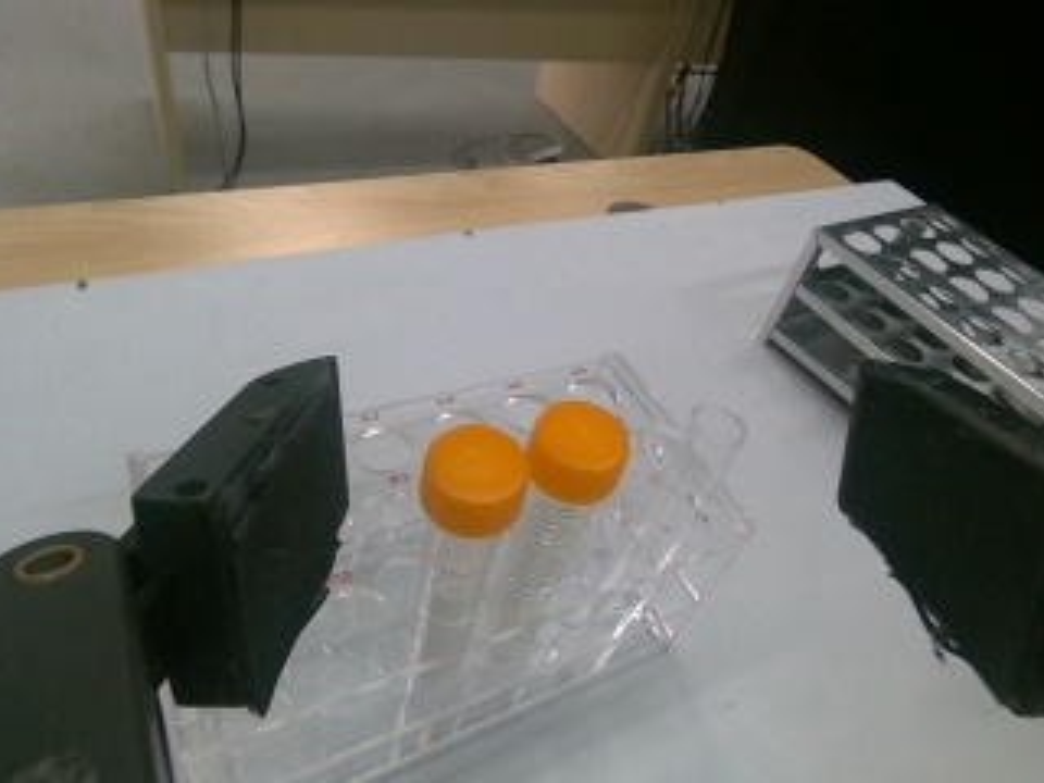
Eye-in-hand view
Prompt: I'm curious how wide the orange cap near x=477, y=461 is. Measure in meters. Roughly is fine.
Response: About 0.02m.

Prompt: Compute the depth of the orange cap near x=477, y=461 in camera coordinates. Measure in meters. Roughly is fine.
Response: About 0.14m.

